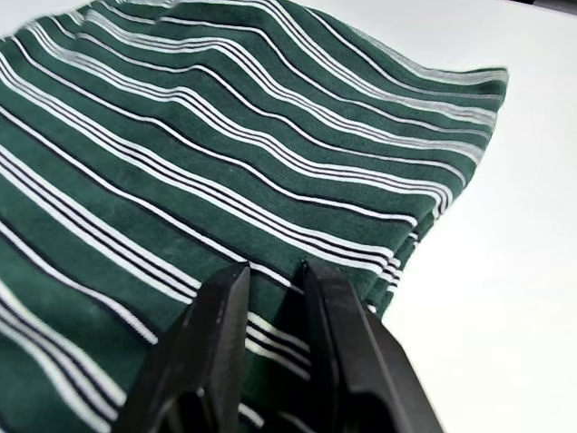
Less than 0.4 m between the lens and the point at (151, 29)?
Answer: Yes.
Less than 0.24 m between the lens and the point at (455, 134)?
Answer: Yes.
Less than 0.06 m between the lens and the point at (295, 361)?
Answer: No.
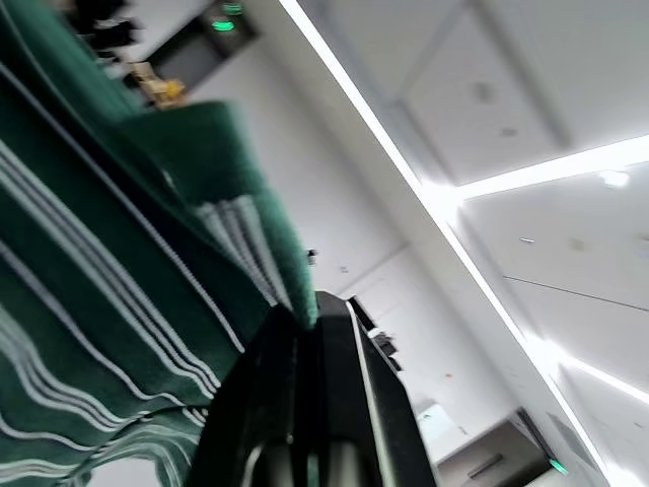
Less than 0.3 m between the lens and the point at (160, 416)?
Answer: Yes.
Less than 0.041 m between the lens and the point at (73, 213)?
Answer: No.
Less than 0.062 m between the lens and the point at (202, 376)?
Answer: No.
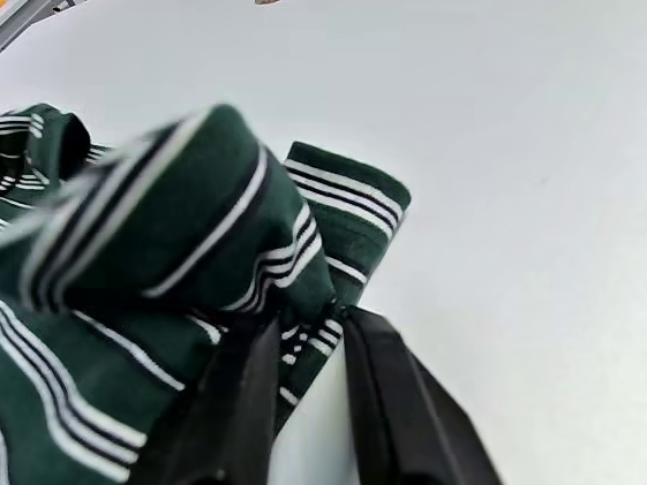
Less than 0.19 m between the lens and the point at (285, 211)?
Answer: Yes.
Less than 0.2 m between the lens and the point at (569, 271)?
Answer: Yes.
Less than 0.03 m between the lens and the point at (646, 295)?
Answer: No.
